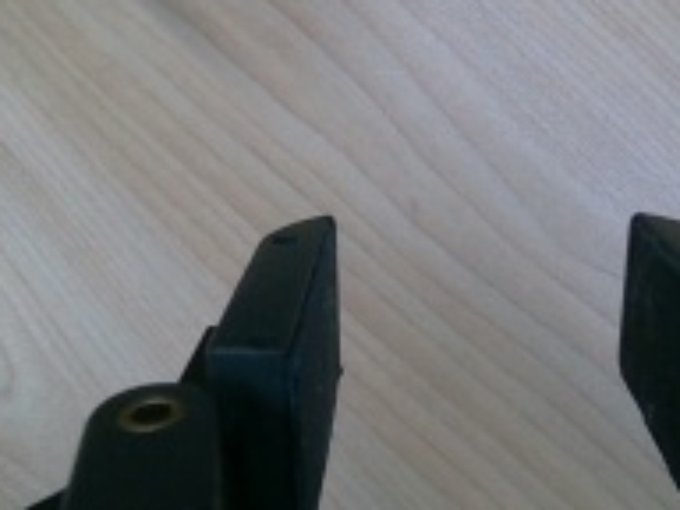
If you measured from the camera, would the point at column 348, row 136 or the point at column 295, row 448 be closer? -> the point at column 295, row 448
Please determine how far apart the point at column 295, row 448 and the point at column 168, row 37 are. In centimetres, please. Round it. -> 16 cm
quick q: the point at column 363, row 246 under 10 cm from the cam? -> no
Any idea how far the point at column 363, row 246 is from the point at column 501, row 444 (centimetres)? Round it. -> 6 cm
